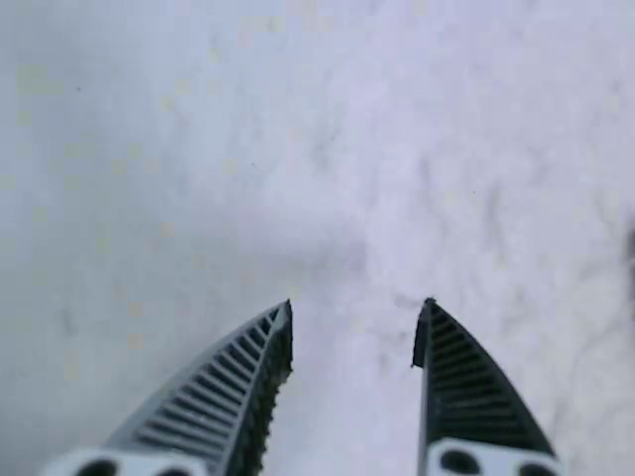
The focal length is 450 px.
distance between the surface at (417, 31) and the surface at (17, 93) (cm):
14
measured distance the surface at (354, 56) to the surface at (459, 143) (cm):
5
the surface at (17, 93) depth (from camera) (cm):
16
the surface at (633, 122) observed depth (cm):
15
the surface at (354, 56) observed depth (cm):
16
